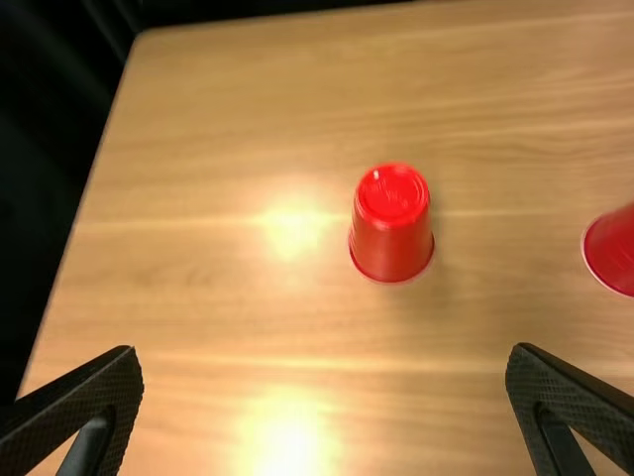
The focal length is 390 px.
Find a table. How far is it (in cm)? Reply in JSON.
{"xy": [199, 119], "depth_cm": 54.8}
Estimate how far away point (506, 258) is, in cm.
40.9
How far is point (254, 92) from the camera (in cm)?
55.2
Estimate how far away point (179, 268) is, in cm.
46.1
